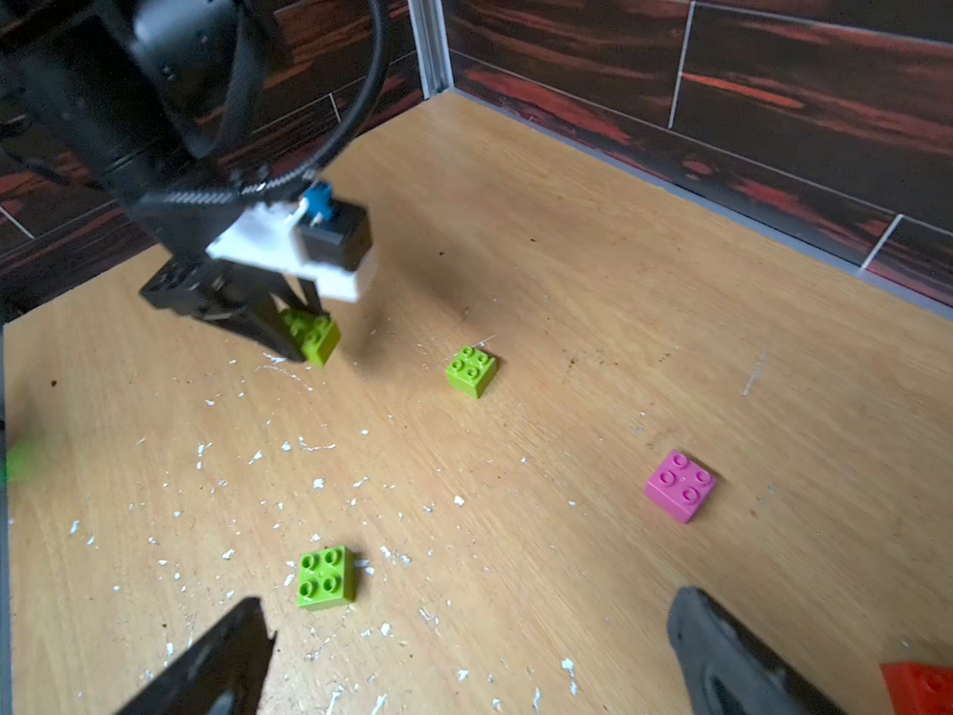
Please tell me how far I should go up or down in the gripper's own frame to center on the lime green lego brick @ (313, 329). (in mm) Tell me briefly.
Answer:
Go 33 millimetres down.
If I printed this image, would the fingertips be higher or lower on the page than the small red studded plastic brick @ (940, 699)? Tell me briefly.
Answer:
In the image, the fingertips appear higher than the small red studded plastic brick @ (940, 699).
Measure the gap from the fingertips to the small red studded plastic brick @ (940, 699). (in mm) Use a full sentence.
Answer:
The small red studded plastic brick @ (940, 699) sits 276 millimetres from the gripper's fingertips.
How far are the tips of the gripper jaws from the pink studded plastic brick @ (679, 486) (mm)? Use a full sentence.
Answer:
From the end effector fingertips to the pink studded plastic brick @ (679, 486) it is 235 millimetres.
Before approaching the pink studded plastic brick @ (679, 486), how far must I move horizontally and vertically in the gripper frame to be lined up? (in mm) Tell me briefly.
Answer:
Go 143 millimetres to the right and 99 millimetres down.
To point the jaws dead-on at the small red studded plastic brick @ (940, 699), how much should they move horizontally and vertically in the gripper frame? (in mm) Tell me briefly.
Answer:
Move 233 millimetres to the right and 136 millimetres down.
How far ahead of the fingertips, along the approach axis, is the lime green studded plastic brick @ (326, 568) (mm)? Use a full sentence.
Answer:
Along the gripper's pointing direction, the lime green studded plastic brick @ (326, 568) lies ahead of the fingertips by 138 millimetres.
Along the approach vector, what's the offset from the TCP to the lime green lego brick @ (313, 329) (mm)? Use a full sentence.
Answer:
To be level with the lime green lego brick @ (313, 329), the gripper must still advance 254 millimetres.
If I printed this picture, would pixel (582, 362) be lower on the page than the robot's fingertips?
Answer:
No.
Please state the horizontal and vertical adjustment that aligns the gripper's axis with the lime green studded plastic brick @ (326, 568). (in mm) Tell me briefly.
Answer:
Move 91 millimetres to the left and 150 millimetres down.
